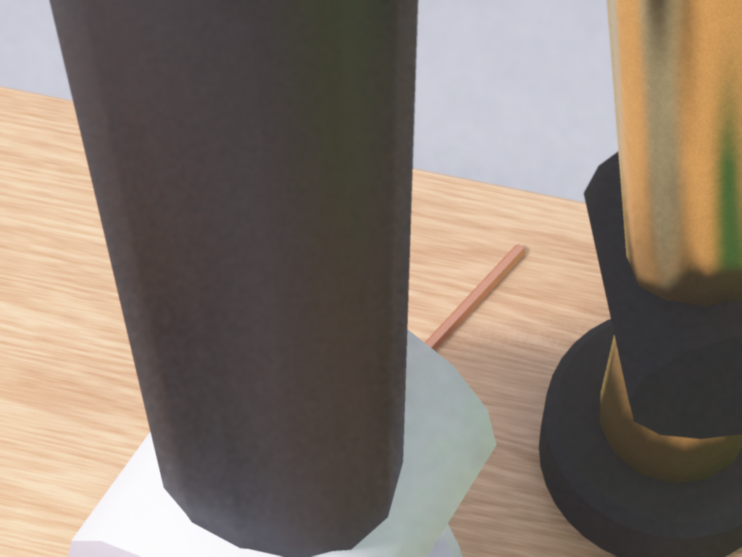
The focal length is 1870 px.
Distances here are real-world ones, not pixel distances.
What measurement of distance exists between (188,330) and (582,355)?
0.290 m

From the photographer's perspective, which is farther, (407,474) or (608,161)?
(608,161)

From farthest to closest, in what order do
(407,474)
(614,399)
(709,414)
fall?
(614,399)
(709,414)
(407,474)

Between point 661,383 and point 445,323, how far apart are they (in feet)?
0.559

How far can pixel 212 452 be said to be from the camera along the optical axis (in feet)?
1.480

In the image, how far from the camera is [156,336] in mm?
411

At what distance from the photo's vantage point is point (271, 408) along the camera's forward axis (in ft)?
1.394

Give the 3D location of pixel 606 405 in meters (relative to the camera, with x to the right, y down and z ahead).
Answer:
(0.080, 0.043, 0.637)

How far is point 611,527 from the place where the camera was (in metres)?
0.642

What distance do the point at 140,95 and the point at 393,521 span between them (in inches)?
8.79

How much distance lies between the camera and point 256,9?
302 mm

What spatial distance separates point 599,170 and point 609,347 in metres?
0.107

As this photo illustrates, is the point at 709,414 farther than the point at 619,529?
No

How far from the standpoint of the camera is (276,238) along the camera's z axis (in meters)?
0.362

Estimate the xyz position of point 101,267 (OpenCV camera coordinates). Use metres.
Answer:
(-0.105, -0.004, 0.725)

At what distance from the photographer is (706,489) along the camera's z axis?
63.9cm

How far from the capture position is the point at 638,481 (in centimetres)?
64.0

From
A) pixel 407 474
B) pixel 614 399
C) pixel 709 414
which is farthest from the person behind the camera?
pixel 614 399

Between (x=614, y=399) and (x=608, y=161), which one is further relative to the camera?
(x=614, y=399)

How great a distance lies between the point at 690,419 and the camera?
0.570m

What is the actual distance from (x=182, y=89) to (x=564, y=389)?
0.359 m

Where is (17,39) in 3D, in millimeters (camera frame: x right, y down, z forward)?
(-371, -250, 1954)

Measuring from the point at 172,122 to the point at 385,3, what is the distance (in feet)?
0.141
